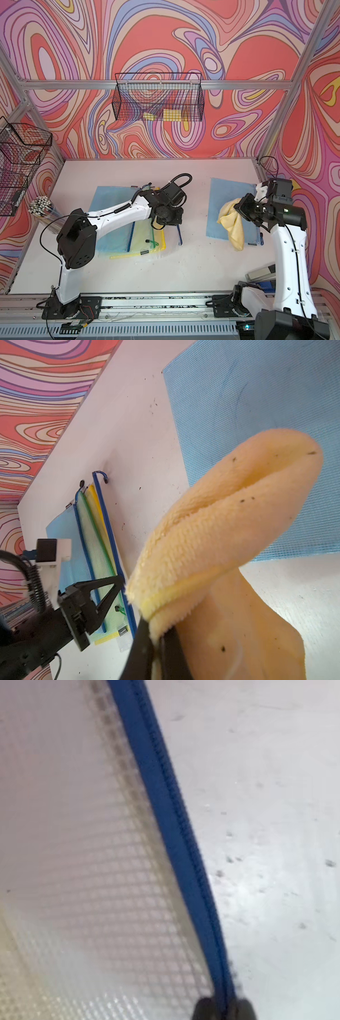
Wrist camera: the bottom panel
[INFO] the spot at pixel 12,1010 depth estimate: 0.174 m
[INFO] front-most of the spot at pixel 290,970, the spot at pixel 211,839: the spot at pixel 211,839
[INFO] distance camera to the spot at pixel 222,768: 0.162 m
